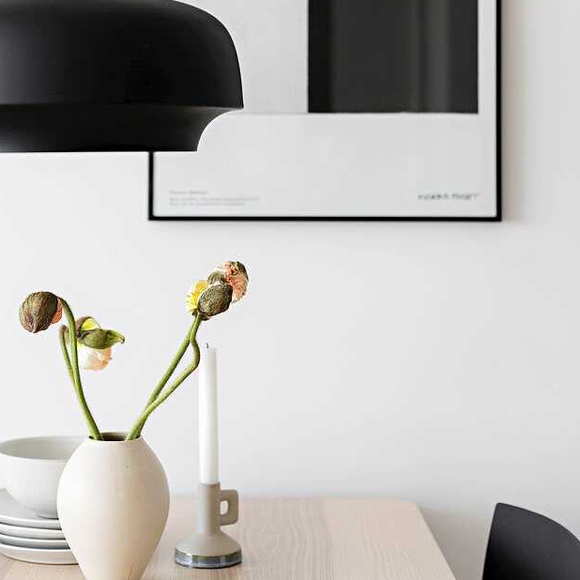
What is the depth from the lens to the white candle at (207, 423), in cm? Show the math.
Edges: (206, 345), (209, 484)
Actual size parallel to the image plane ≈ 20.1 cm
Size in pixels = √((209 - 206)² + (484 - 345)²) = 139 px
Focal length ≈ 1080 px
Distance = focal length × actual size / size in pixels = 1080 × 20.1 / 139 = 156.2 cm
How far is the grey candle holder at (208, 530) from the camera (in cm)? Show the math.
Edges: (208, 484), (208, 569)
Actual size parallel to the image plane ≈ 12.0 cm
Size in pixels = 569 - 484 = 85 px
Distance = focal length × actual size / size in pixels = 1080 × 12.0 / 85 = 152.5 cm
